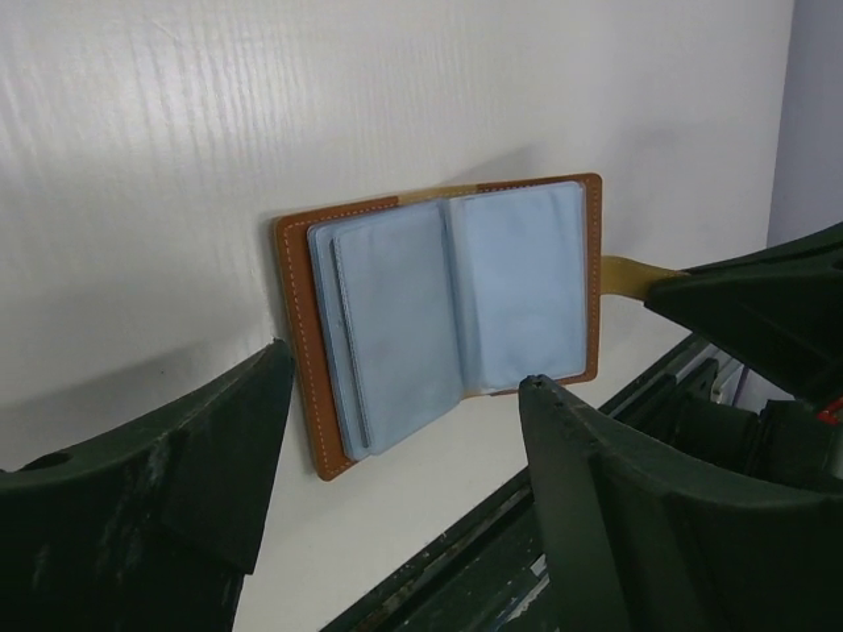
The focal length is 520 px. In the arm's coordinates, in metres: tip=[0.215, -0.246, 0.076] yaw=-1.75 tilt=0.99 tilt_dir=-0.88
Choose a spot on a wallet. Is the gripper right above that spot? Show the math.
Wallet: pixel (435, 296)
Going straight down, the gripper lands at: (305, 356)
Gap right in the picture ≈ 0.060 m
Gap up in the picture ≈ 0.017 m
Picture right, in the arm's axes = (cos(yaw), sin(yaw)) = (cos(-1.75), sin(-1.75)) = (-0.178, -0.984)
Picture up, in the arm's axes = (-sin(yaw), cos(yaw)) = (0.984, -0.178)
Move = gap right · picture right + gap up · picture up = 0.060 · (-0.178, -0.984) + 0.017 · (0.984, -0.178) = (0.006, -0.062) m
Goal = tip + move = (0.215, -0.246) + (0.006, -0.062) = (0.221, -0.308) m
Distance to move = √(0.006² + (-0.062)²) = 0.062 m
Lined up (within 0.02 m)? 0.062 ≥ 0.02, so no
